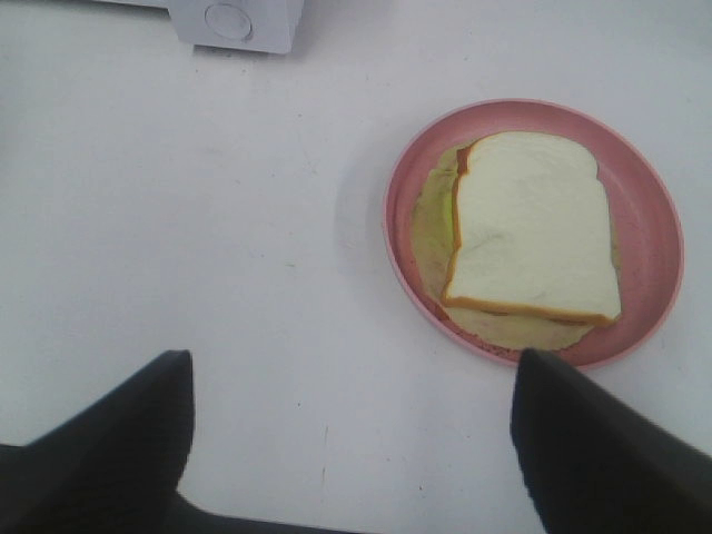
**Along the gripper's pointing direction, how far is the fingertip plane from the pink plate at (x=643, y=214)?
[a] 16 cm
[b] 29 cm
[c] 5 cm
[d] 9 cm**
b

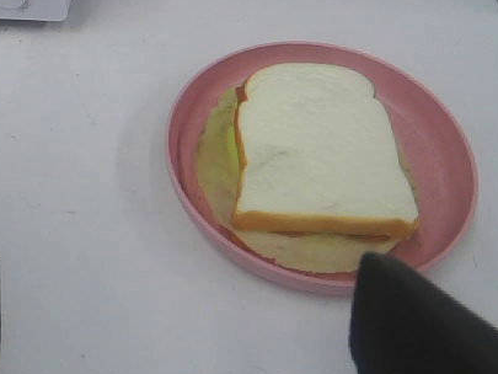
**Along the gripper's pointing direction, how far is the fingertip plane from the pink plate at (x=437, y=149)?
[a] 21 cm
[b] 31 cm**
b

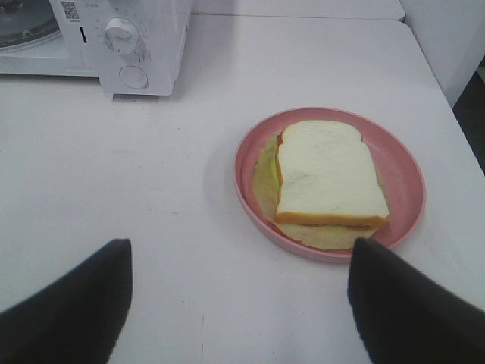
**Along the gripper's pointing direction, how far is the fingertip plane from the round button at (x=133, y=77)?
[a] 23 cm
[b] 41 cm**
b

